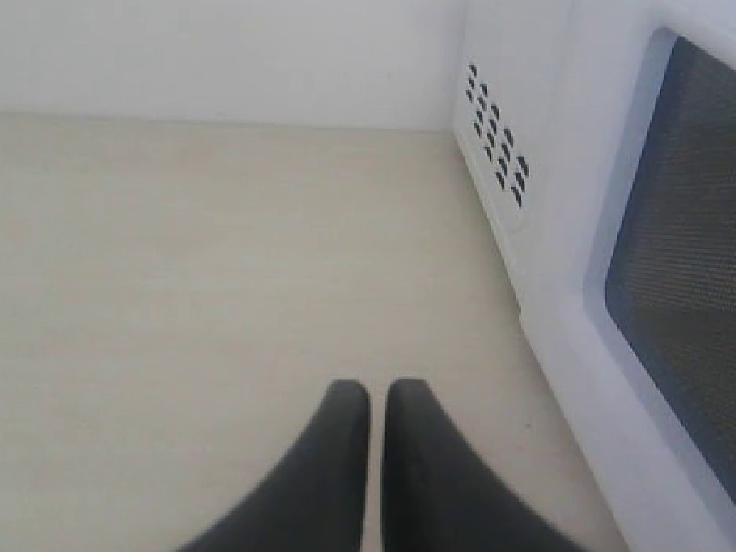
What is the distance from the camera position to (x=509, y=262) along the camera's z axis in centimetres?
46.4

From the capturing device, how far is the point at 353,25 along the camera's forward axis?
0.60 m

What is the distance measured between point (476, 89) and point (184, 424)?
1.077 ft

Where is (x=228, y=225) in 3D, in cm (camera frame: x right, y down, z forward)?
(-9.4, -3.4, 52.1)

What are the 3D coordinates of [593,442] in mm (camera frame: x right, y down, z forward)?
(106, 78, 360)

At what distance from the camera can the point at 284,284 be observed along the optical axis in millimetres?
469

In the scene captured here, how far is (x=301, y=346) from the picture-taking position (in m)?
0.42

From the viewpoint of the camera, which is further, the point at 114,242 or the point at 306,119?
the point at 306,119

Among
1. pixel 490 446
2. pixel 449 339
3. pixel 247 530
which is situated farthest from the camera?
pixel 449 339

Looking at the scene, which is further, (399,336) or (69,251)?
(69,251)

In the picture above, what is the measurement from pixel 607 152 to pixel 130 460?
25.4 cm

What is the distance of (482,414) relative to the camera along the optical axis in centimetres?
38.6

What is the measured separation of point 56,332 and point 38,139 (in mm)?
250

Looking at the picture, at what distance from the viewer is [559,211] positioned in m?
0.38

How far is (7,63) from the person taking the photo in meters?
0.60

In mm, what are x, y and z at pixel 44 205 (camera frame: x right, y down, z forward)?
(-219, -48, 528)

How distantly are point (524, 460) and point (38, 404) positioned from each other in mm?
233

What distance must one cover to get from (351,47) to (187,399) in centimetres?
34.1

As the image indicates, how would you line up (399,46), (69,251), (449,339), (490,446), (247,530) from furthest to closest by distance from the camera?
1. (399,46)
2. (69,251)
3. (449,339)
4. (490,446)
5. (247,530)

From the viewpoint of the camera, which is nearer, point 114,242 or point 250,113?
point 114,242

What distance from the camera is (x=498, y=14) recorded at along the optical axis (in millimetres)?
503

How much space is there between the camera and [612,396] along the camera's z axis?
337 millimetres

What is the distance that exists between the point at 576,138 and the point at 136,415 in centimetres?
24.7
